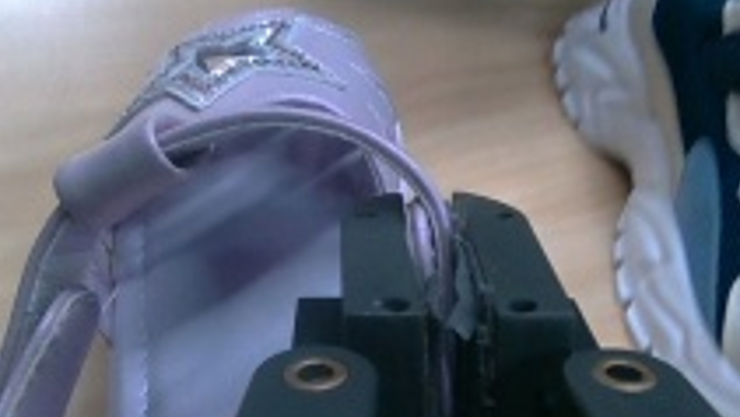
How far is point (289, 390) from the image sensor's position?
72mm

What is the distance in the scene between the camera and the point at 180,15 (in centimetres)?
28.2

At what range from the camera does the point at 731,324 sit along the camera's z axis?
22.5 cm

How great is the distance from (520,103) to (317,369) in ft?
0.859

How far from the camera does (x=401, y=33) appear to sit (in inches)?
12.82

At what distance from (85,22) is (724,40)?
0.696ft

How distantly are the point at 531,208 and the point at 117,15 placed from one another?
0.162 metres

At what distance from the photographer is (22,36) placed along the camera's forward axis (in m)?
0.249

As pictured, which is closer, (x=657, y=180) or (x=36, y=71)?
(x=36, y=71)

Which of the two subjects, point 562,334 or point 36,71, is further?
point 36,71

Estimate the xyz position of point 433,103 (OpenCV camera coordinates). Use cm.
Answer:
(2.5, -4.1, 30.1)

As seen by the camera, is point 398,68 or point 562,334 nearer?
point 562,334

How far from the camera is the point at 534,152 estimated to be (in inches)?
11.97

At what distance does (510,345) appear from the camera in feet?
0.272

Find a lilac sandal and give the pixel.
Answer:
(215, 201)

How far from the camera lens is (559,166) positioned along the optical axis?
0.304m

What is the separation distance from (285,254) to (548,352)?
0.223 feet

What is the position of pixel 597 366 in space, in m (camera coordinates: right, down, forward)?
(0.023, 0.016, 0.077)
